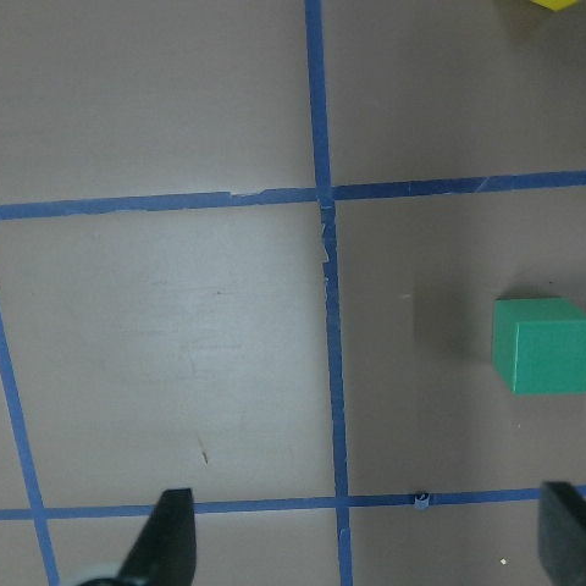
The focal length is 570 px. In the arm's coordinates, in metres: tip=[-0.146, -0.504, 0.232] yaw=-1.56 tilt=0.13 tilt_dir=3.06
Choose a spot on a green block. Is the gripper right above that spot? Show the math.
Green block: at (543, 336)
Spot straight below the gripper: (342, 294)
Error right in the image ≈ 0.123 m
Error up in the image ≈ -0.016 m
Image right, in the arm's axes = (cos(yaw), sin(yaw)) = (cos(-1.56), sin(-1.56)) = (0.011, -1.000)
Image up, in the arm's axes = (-sin(yaw), cos(yaw)) = (1.000, 0.011)
Move = error right × image right + error up × image up = 0.123 × (0.011, -1.000) + (-0.016) × (1.000, 0.011) = (-0.015, -0.123) m
Goal = tip + move = (-0.146, -0.504) + (-0.015, -0.123) = (-0.161, -0.627) m
Distance to move = √((-0.015)² + (-0.123)²) = 0.124 m
Lined up (within 0.02 m)? 0.124 ≥ 0.02, so no
